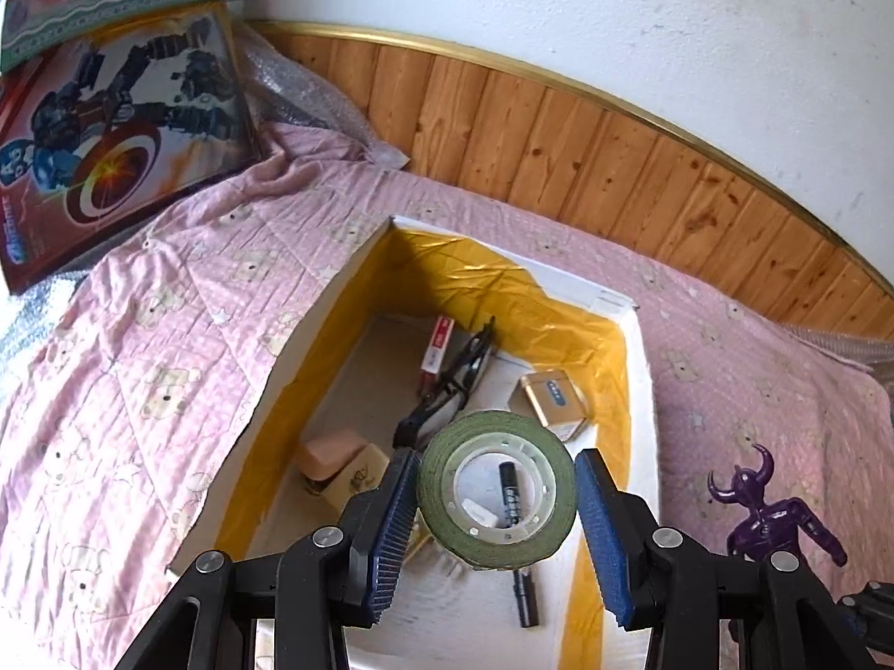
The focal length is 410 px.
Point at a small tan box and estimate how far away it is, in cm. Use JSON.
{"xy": [553, 401], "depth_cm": 33.4}
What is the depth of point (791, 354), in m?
0.629
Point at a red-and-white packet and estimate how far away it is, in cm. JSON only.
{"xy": [437, 347], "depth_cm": 34.9}
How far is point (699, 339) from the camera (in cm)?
55.4
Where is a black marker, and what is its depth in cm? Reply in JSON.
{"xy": [525, 599], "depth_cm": 25.2}
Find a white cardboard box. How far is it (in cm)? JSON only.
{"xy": [640, 391], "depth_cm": 27.9}
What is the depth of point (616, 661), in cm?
16.8
